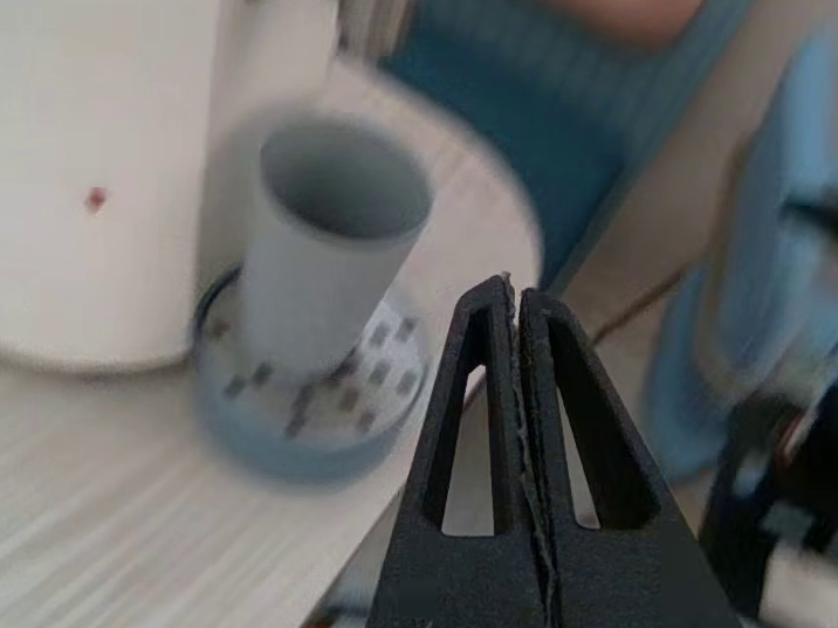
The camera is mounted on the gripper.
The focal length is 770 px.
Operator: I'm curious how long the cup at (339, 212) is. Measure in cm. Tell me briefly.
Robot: Judging from the image, the cup at (339, 212) is about 11.8 cm long.
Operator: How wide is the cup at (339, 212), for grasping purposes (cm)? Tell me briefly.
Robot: The span of the cup at (339, 212) from edge to edge is 6.5 cm.
